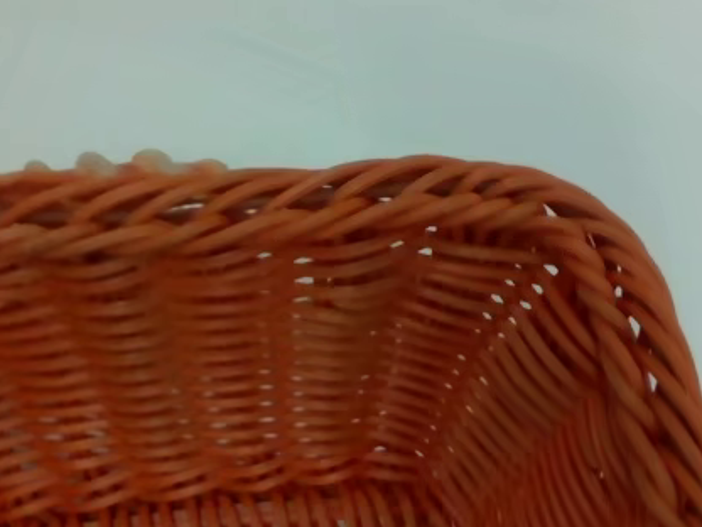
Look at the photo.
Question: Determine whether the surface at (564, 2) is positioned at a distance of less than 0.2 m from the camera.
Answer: No.

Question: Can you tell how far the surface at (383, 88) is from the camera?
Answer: 0.384 m.

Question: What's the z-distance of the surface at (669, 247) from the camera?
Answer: 0.366 m.

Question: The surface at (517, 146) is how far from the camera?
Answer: 0.378 m.

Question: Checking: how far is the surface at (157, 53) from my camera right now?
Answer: 0.386 m.

